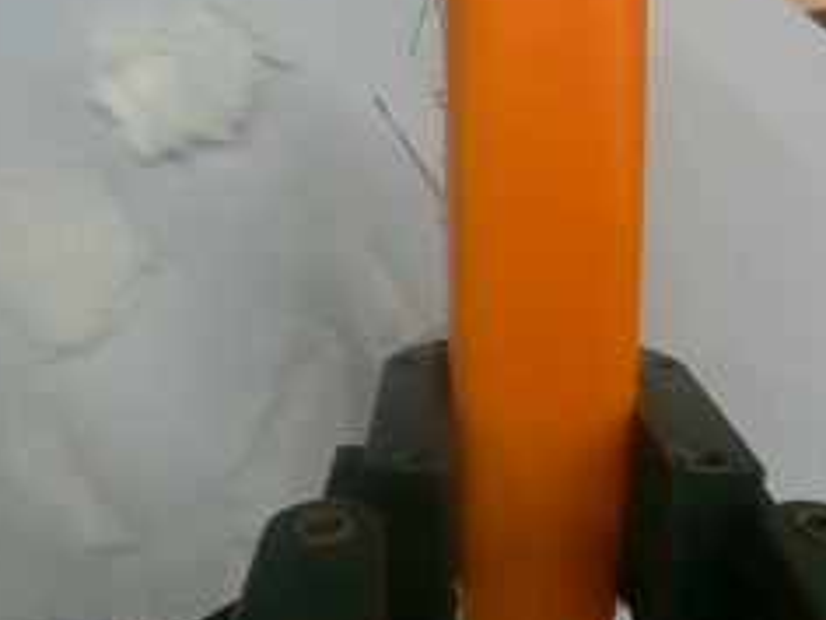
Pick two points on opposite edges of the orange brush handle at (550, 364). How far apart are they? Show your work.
Physical size ~ 2.1 cm
Opposite edges: (449, 364), (635, 364)
Size in the image = 635 - 449 = 186 px
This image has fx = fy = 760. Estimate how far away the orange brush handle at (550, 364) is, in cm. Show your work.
Depth = focal length * physical size / size in the image = 760 * 2.1 / 186 = 8.6 cm
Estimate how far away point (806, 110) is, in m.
0.242
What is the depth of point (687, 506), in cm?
7.5
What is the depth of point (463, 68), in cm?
8.1
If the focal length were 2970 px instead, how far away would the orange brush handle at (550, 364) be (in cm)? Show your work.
Depth = focal length * physical size / size in the image = 2970 * 2.1 / 186 = 33.5 cm
